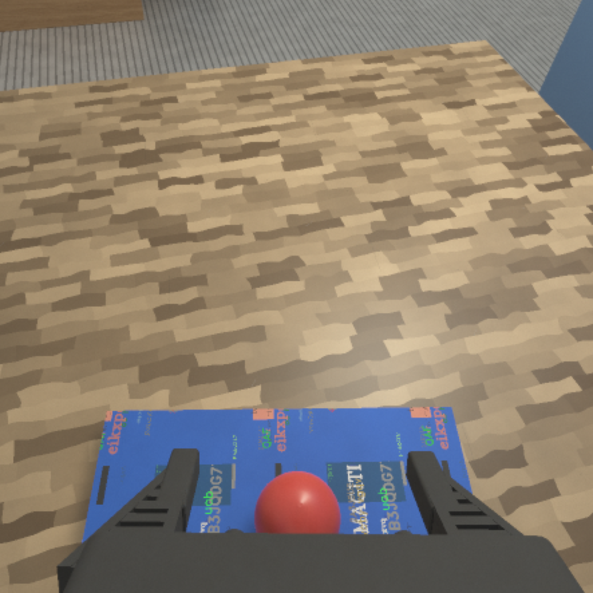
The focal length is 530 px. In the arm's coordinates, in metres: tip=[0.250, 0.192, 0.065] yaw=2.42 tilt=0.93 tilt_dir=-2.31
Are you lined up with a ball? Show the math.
Ball: at (297, 506)
Going straight down, the gripper lands at: (287, 541)
Error right in the image ≈ 0.004 m
Error up in the image ≈ 0.013 m
Image right, in the arm's axes = (cos(yaw), sin(yaw)) = (cos(2.42), sin(2.42)) = (-0.751, 0.661)
Image up, in the arm's axes = (-sin(yaw), cos(yaw)) = (-0.661, -0.751)
Move = error right × image right + error up × image up = 0.004 × (-0.751, 0.661) + 0.013 × (-0.661, -0.751) = (-0.012, -0.007) m
New position = tip + move = (0.250, 0.192) + (-0.012, -0.007) = (0.238, 0.185) m
Distance to move = √((-0.012)² + (-0.007)²) = 0.014 m
Lined up (within 0.02 m)? 0.014 < 0.02, so yes
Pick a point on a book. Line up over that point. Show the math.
Book: at (273, 449)
Going straight down, the gripper lands at: (287, 541)
Error right in the image ≈ -0.007 m
Error up in the image ≈ 0.056 m
Image right, in the arm's axes = (cos(yaw), sin(yaw)) = (cos(2.42), sin(2.42)) = (-0.751, 0.661)
Image up, in the arm's axes = (-sin(yaw), cos(yaw)) = (-0.661, -0.751)
Move = error right × image right + error up × image up = -0.007 × (-0.751, 0.661) + 0.056 × (-0.661, -0.751) = (-0.032, -0.047) m
New position = tip + move = (0.250, 0.192) + (-0.032, -0.047) = (0.218, 0.145) m
Distance to move = √((-0.032)² + (-0.047)²) = 0.057 m
Already lined up (within 0.02 m)? 0.057 ≥ 0.02, so no
